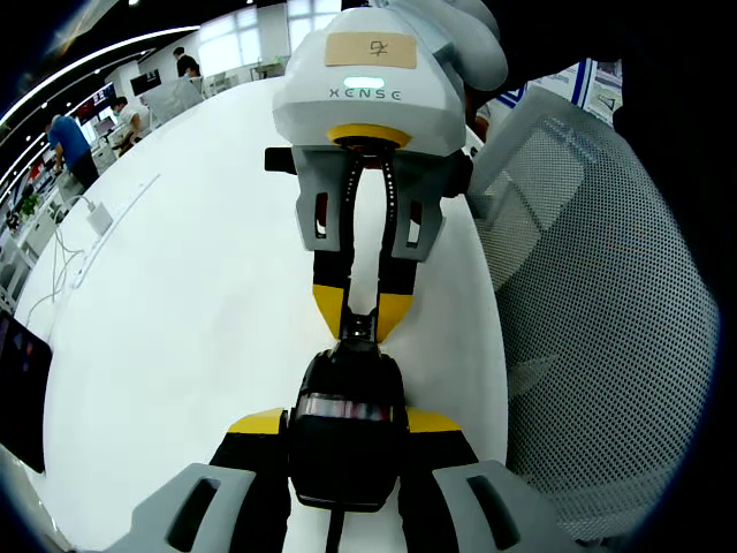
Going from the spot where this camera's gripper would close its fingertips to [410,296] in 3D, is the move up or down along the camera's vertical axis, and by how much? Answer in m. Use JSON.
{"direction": "up", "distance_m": 0.055}

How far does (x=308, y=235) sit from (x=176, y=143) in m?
0.681

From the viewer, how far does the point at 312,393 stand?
0.085m

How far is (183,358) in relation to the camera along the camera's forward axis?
0.546 ft

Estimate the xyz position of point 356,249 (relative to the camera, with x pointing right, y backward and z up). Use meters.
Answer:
(0.000, -0.232, 0.041)

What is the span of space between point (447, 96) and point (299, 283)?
184mm

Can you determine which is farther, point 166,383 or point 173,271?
point 173,271

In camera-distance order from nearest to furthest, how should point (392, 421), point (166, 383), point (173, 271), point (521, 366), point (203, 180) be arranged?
1. point (392, 421)
2. point (166, 383)
3. point (521, 366)
4. point (173, 271)
5. point (203, 180)

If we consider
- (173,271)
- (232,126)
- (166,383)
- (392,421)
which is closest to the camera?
(392,421)

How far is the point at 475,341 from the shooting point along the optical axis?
0.185 m

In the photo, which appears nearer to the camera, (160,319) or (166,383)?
(166,383)

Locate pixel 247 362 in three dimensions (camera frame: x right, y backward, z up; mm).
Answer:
(-85, -170, -54)

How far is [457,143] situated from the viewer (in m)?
0.070

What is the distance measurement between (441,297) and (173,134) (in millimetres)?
933

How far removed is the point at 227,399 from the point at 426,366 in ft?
0.503

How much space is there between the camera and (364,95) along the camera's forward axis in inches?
1.98

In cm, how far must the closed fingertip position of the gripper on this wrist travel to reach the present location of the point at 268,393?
8.1

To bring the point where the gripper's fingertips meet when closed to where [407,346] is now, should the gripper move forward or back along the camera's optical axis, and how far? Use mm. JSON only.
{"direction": "forward", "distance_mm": 67}

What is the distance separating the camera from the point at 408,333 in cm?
18.8

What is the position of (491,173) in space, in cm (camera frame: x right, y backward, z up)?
(19.4, -28.4, 17.1)

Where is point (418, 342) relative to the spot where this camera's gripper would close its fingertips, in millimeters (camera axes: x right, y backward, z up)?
(45, -68, 19)

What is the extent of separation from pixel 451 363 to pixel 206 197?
363 mm

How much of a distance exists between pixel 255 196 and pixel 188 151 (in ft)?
1.149

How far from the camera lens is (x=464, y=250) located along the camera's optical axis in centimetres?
23.8

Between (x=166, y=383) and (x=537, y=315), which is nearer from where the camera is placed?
(x=166, y=383)

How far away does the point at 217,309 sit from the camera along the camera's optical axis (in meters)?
0.193

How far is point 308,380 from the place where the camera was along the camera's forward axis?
0.301 feet
